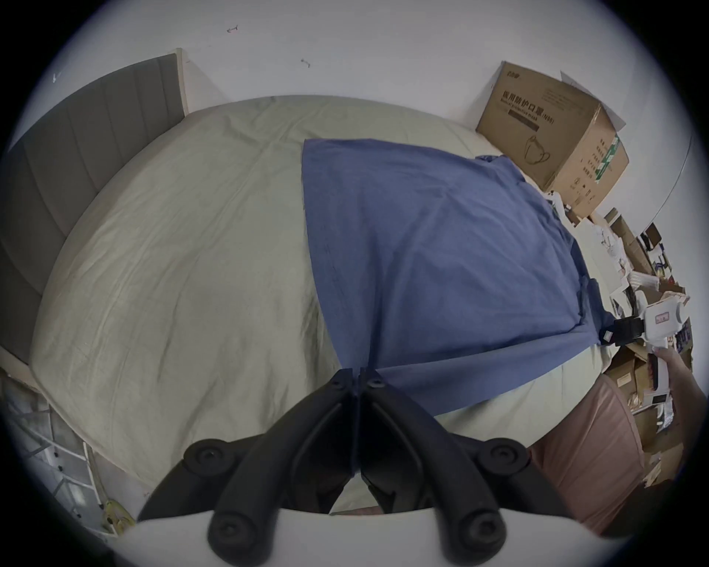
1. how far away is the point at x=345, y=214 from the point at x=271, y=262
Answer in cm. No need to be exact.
About 10 centimeters, straight-line.
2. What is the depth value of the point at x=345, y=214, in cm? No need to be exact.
23 centimeters from the camera.
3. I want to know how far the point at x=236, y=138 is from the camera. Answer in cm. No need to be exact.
The point at x=236, y=138 sits about 34 centimeters away.
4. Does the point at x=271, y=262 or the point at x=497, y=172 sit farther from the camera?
The farther one is the point at x=497, y=172.
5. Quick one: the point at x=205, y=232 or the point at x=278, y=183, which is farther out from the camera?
I think the point at x=278, y=183.
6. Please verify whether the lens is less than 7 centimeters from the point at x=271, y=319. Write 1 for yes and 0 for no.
0
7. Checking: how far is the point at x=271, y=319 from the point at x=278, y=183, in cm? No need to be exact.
I get 20 centimeters.
